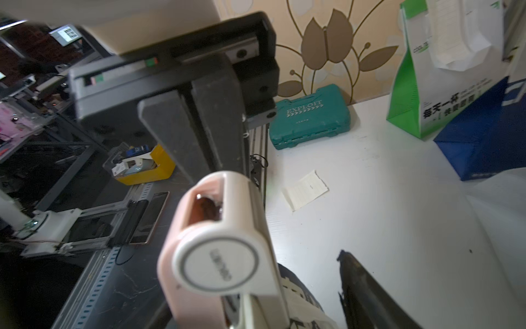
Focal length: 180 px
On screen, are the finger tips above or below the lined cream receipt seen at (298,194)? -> below
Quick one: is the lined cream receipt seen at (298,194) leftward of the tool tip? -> no
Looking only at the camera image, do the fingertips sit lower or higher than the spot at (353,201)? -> lower
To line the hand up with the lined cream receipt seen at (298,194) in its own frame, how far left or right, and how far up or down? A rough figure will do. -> 8 cm right and 20 cm down
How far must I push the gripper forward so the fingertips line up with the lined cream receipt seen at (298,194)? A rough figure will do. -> 33 cm
